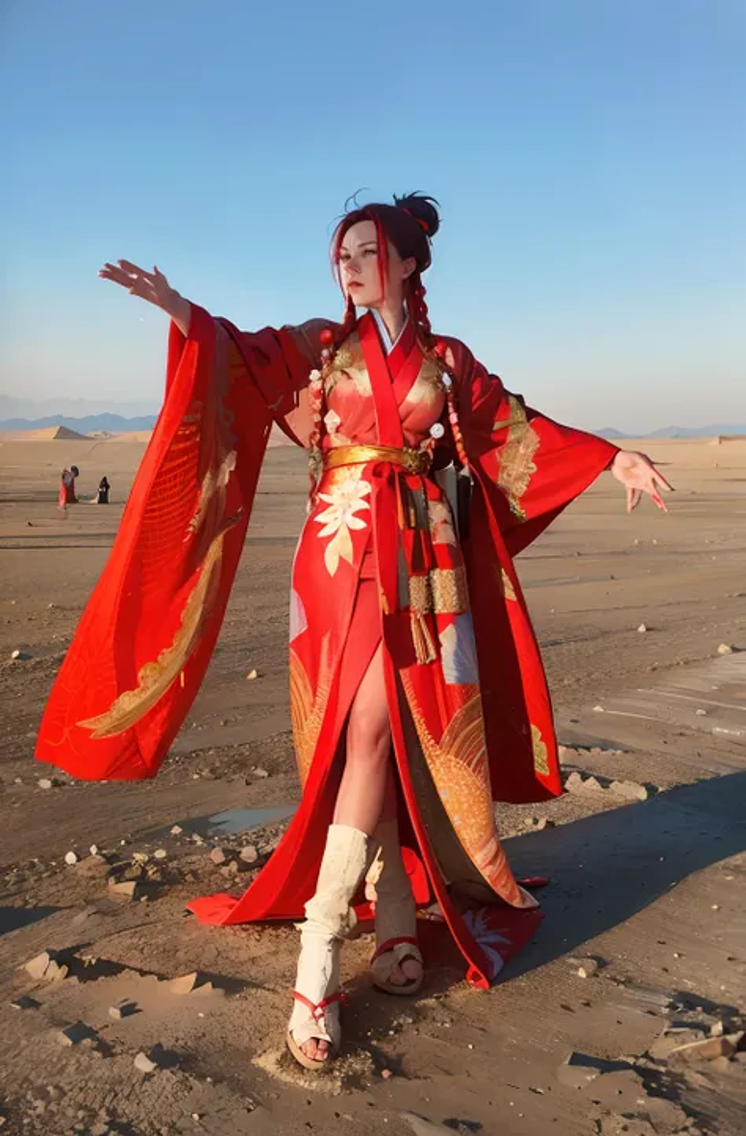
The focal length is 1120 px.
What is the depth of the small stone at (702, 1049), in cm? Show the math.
Edge pixels: (668, 1054), (745, 1039)
Real size: about 18.6 cm
Size in the image = sqrt((745 - 668)^2 + (1054 - 1039)^2) = 78 px
Depth = focal length * real size / size in the image = 1120 * 18.6 / 78 = 267.1 cm
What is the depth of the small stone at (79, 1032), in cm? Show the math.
Edge pixels: (61, 1041), (94, 1030)
Real size: about 8.6 cm
Size in the image = sqrt((94 - 61)^2 + (1041 - 1030)^2) = 35 px
Depth = focal length * real size / size in the image = 1120 * 8.6 / 35 = 275.2 cm
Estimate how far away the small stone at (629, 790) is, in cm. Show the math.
Edge pixels: (609, 786), (649, 796)
Real size: about 17.5 cm
Size in the image = sqrt((649 - 609)^2 + (796 - 786)^2) = 41 px
Depth = focal length * real size / size in the image = 1120 * 17.5 / 41 = 478.0 cm
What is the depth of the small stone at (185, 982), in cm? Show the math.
Edge pixels: (169, 990), (203, 979)
Real size: about 9.4 cm
Size in the image = sqrt((203 - 169)^2 + (990 - 979)^2) = 36 px
Depth = focal length * real size / size in the image = 1120 * 9.4 / 36 = 292.4 cm
